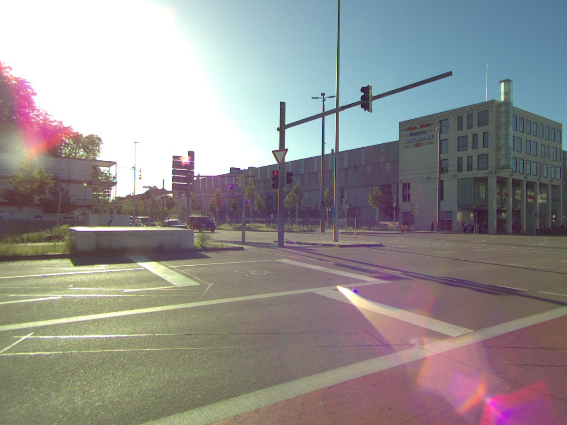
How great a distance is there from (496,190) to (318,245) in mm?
58145

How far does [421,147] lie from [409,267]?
66.5m

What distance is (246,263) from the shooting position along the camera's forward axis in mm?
9966

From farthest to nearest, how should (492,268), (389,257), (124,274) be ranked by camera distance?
1. (389,257)
2. (492,268)
3. (124,274)

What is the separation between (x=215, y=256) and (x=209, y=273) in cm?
279

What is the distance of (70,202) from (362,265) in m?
39.8

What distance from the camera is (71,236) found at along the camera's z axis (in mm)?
11590

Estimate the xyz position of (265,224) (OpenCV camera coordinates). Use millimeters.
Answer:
(-2426, 1553, 49262)

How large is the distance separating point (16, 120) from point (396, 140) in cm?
6454

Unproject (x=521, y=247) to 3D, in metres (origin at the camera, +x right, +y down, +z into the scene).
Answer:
(11.67, 1.64, 18.75)

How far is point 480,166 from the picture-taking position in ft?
207

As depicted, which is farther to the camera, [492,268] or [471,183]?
[471,183]

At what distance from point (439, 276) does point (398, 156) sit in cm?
7001

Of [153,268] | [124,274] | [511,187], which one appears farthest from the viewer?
[511,187]

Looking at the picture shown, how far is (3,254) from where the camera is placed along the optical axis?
32.6ft

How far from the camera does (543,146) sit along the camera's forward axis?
241ft

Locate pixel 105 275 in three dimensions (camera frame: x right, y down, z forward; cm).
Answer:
(-387, 131, 777)

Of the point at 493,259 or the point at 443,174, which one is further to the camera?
the point at 443,174

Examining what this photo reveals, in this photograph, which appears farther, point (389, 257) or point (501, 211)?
point (501, 211)

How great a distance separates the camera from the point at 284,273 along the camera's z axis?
8.55m

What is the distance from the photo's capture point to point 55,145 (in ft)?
196

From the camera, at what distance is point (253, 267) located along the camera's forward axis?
9.31 meters

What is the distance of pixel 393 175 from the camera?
7651 centimetres
